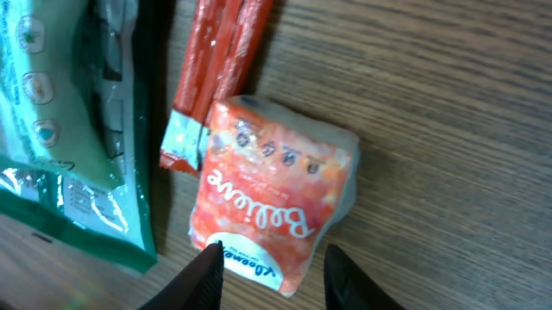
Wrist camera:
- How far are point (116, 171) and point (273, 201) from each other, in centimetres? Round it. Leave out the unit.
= 9
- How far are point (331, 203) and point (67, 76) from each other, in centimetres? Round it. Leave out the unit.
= 12
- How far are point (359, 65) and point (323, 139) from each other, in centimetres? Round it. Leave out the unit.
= 3
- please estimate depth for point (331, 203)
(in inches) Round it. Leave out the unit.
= 4
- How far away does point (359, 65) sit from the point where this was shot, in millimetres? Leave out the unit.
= 103
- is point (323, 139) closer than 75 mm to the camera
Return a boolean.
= false
